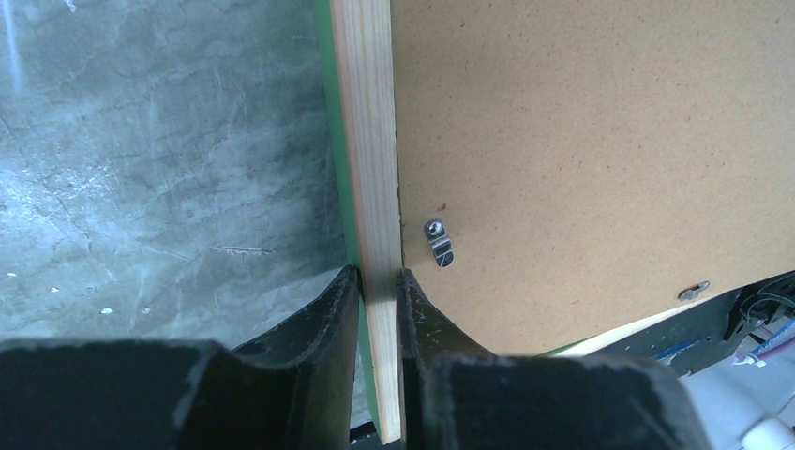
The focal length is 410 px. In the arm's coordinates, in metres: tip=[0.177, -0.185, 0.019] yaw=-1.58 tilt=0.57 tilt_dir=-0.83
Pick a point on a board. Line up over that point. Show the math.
Board: at (594, 114)
Where the gripper would land: (379, 275)
Error right in the image ≈ 0.089 m
Error up in the image ≈ 0.051 m
Image right, in the arm's axes = (cos(yaw), sin(yaw)) = (cos(-1.58), sin(-1.58)) = (-0.009, -1.000)
Image up, in the arm's axes = (-sin(yaw), cos(yaw)) = (1.000, -0.009)
Move = error right * image right + error up * image up = 0.089 * (-0.009, -1.000) + 0.051 * (1.000, -0.009) = (0.050, -0.089) m
Target = tip + move = (0.177, -0.185) + (0.050, -0.089) = (0.227, -0.274) m
Distance to move = sqrt(0.050^2 + (-0.089)^2) = 0.102 m
Lined up before the move (within 0.02 m)? 0.102 >= 0.02, so no
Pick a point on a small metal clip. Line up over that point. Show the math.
Small metal clip: at (437, 236)
Where the gripper would land: (379, 275)
Error right in the image ≈ 0.025 m
Error up in the image ≈ 0.009 m
Image right, in the arm's axes = (cos(yaw), sin(yaw)) = (cos(-1.58), sin(-1.58)) = (-0.009, -1.000)
Image up, in the arm's axes = (-sin(yaw), cos(yaw)) = (1.000, -0.009)
Move = error right * image right + error up * image up = 0.025 * (-0.009, -1.000) + 0.009 * (1.000, -0.009) = (0.009, -0.025) m
Target = tip + move = (0.177, -0.185) + (0.009, -0.025) = (0.186, -0.210) m
Distance to move = sqrt(0.009^2 + (-0.025)^2) = 0.027 m
Lined up before the move (within 0.02 m)? 0.027 >= 0.02, so no
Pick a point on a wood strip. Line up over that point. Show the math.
Wood strip: at (360, 18)
Where the gripper would land: (379, 275)
Error right in the image ≈ -0.005 m
Error up in the image ≈ 0.084 m
Image right, in the arm's axes = (cos(yaw), sin(yaw)) = (cos(-1.58), sin(-1.58)) = (-0.009, -1.000)
Image up, in the arm's axes = (-sin(yaw), cos(yaw)) = (1.000, -0.009)
Move = error right * image right + error up * image up = -0.005 * (-0.009, -1.000) + 0.084 * (1.000, -0.009) = (0.084, 0.004) m
Target = tip + move = (0.177, -0.185) + (0.084, 0.004) = (0.261, -0.181) m
Distance to move = sqrt(0.084^2 + 0.004^2) = 0.084 m
Lined up before the move (within 0.02 m)? 0.084 >= 0.02, so no
